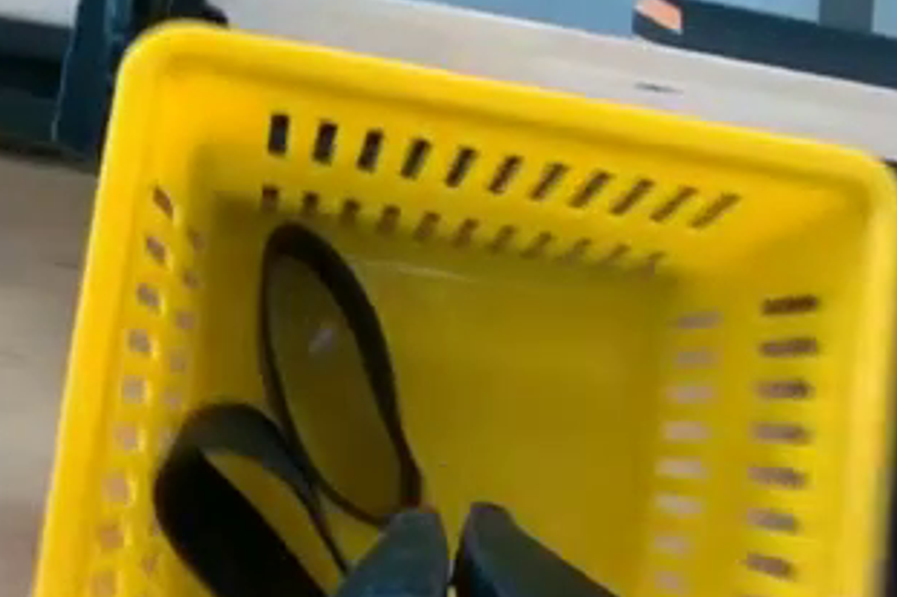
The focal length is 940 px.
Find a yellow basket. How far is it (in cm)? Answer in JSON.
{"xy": [633, 266], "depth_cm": 18.1}
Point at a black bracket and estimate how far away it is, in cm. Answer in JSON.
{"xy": [139, 1], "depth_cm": 15.1}
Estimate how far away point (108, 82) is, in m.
0.15
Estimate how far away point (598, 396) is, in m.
0.18
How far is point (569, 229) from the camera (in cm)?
16.6
